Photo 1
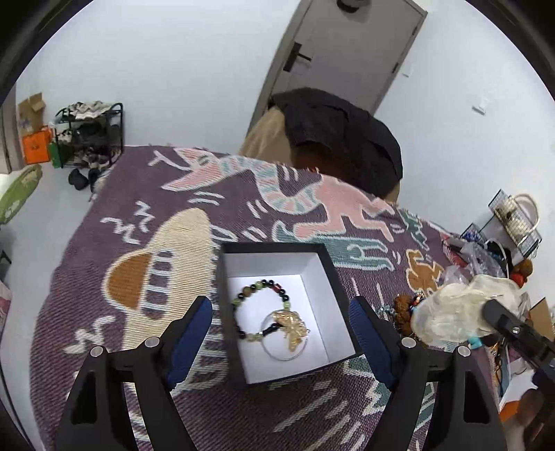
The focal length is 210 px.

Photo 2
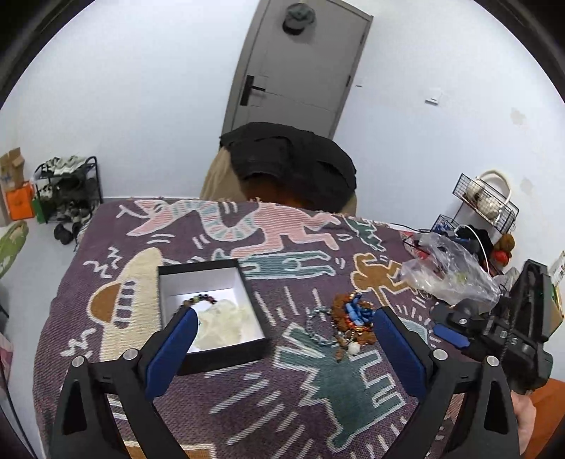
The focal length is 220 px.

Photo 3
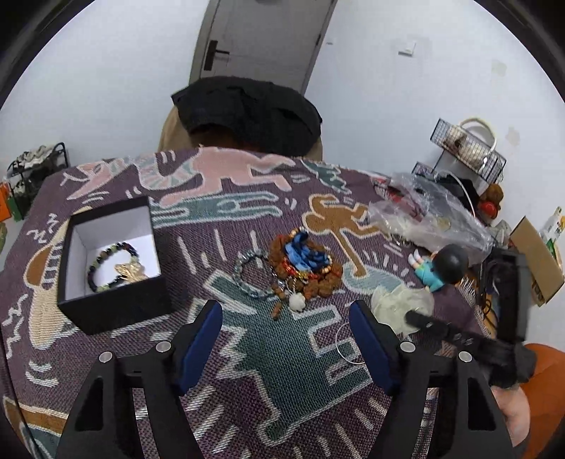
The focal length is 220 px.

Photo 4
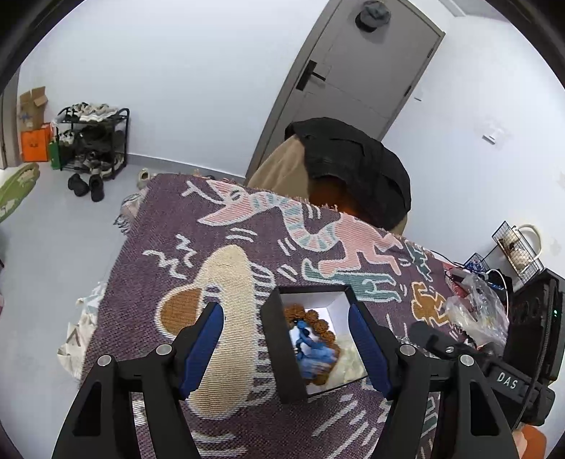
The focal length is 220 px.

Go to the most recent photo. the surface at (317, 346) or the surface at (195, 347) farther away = surface at (317, 346)
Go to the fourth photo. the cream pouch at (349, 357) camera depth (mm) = 211
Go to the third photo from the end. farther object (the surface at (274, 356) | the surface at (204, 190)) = surface at (204, 190)
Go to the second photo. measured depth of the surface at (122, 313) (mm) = 215
